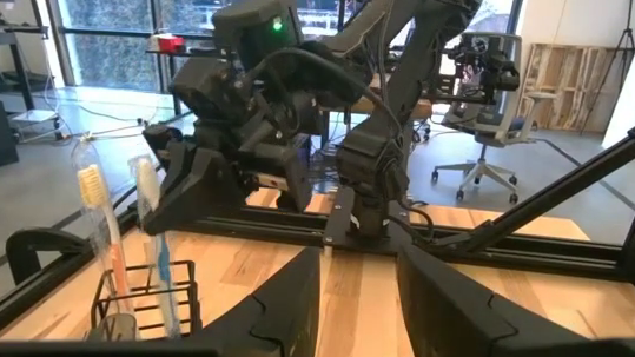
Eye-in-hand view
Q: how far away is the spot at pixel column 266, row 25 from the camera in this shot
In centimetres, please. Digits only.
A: 32.9
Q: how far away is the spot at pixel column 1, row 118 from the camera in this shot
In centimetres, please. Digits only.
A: 294.9
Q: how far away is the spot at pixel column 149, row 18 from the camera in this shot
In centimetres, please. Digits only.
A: 447.5
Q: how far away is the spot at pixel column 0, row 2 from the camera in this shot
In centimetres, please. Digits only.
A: 334.6
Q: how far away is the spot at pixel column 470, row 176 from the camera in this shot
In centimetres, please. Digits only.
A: 283.6
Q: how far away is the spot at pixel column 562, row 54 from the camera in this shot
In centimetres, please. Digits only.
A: 372.3
